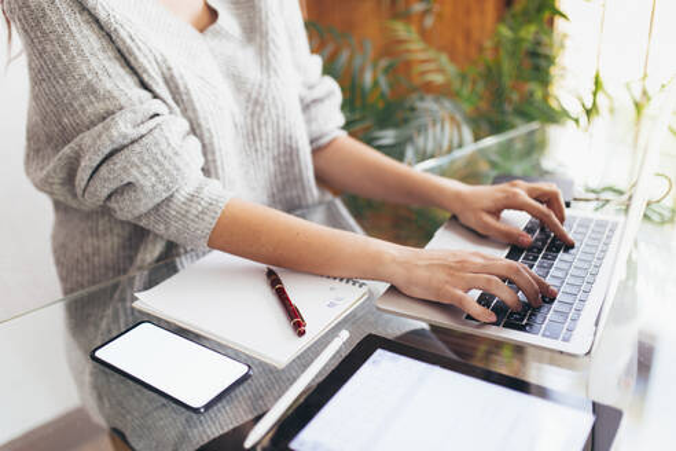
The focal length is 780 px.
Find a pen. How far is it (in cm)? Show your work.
Pixel: (286, 303)
Endpoints: (268, 268), (304, 334)
Size in pixels = sqrt((304 - 268)^2 + (334 - 268)^2) = 75 px
Real size: about 6.4 cm
Depth = focal length * real size / size in pixels = 780 * 6.4 / 75 = 66.6 cm
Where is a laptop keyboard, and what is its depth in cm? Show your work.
Pixel: (558, 275)
Endpoints: (517, 329), (598, 220)
Size in pixels = sqrt((598 - 517)^2 + (329 - 220)^2) = 136 px
Real size: about 12.7 cm
Depth = focal length * real size / size in pixels = 780 * 12.7 / 136 = 72.8 cm
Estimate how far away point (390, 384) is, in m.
0.594
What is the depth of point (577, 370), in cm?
61.1
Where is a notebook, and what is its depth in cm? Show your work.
Pixel: (252, 304)
Endpoints: (136, 296), (364, 299)
Size in pixels = sqrt((364 - 136)^2 + (299 - 296)^2) = 228 px
Real size: about 20.6 cm
Depth = focal length * real size / size in pixels = 780 * 20.6 / 228 = 70.5 cm
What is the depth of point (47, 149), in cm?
79.9
